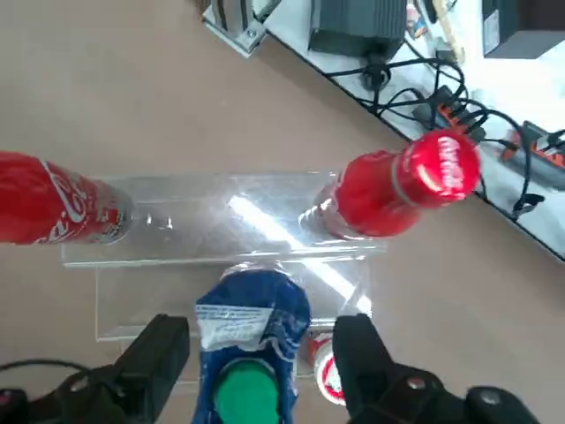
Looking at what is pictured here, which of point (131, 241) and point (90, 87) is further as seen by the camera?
point (90, 87)

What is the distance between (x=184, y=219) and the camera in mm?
300

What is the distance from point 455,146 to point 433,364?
42.3cm

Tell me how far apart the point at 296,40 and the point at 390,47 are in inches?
5.11

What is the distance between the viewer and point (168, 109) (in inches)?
18.09

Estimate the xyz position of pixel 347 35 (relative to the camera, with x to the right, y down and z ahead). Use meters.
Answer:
(0.079, -0.230, 0.434)

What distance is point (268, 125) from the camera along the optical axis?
46.7 cm

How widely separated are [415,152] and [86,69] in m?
0.49

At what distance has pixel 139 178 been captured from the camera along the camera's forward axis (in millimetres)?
302

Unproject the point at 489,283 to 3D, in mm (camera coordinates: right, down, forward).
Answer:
(283, 95, 470)

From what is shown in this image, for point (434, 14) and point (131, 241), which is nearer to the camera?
point (131, 241)

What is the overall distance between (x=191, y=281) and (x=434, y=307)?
0.33m

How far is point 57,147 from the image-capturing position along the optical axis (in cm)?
44.7

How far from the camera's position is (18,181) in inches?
6.66

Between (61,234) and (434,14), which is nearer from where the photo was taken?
(61,234)

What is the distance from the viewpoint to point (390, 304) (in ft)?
1.51

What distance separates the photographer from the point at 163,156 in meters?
0.46
